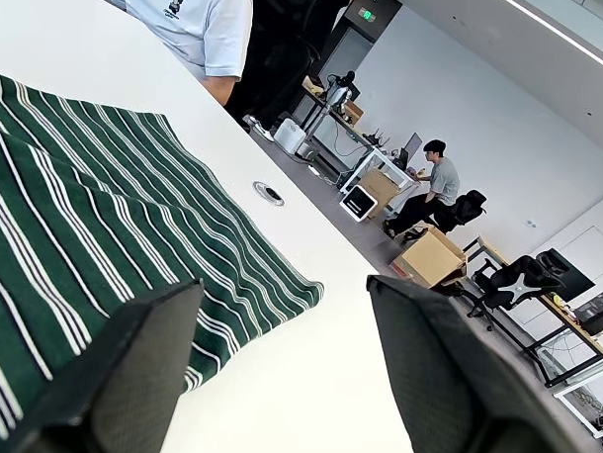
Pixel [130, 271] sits 192 mm from the camera.
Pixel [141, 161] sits 317 mm from the camera.
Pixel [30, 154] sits 205 mm from the camera.
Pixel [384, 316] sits 87 mm from the camera.
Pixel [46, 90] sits 309 mm from the camera.
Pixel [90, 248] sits 187 mm from the camera.
